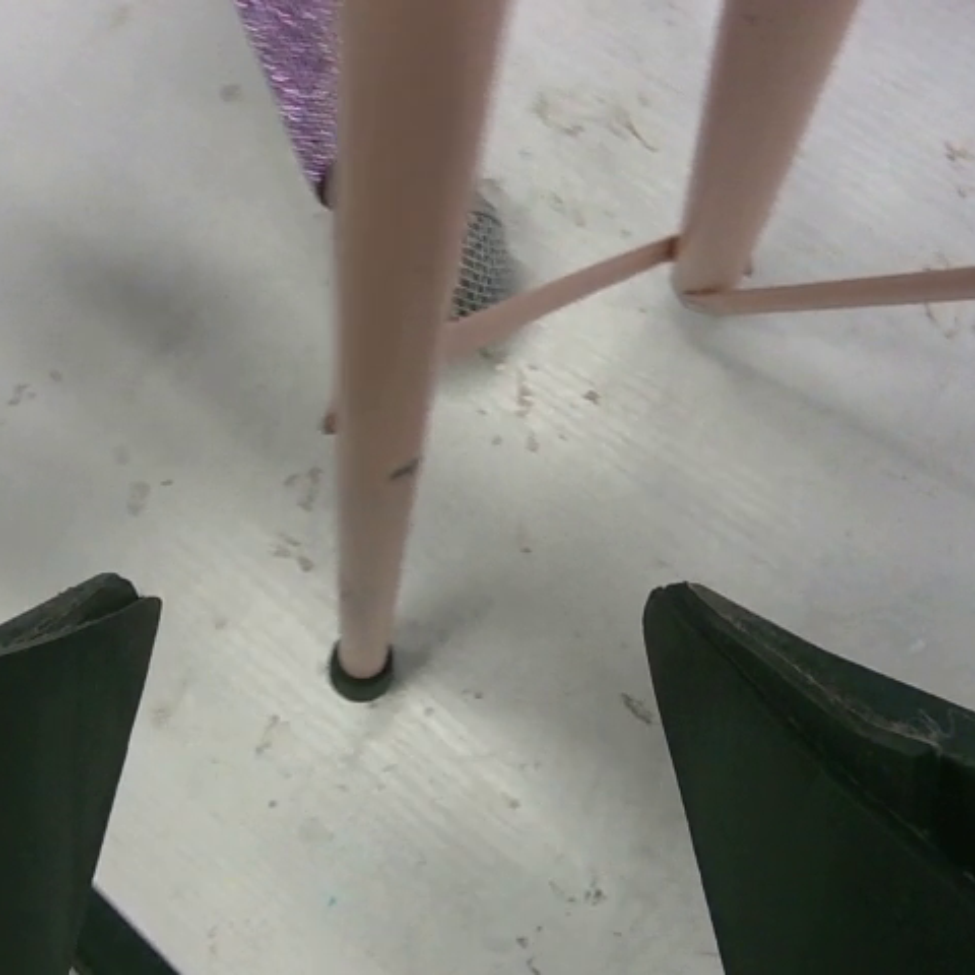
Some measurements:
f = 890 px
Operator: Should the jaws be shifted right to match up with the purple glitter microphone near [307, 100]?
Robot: no
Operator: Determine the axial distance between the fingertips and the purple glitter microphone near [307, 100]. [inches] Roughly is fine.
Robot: roughly 7 inches
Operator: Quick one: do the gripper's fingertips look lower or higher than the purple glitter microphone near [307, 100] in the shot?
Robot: lower
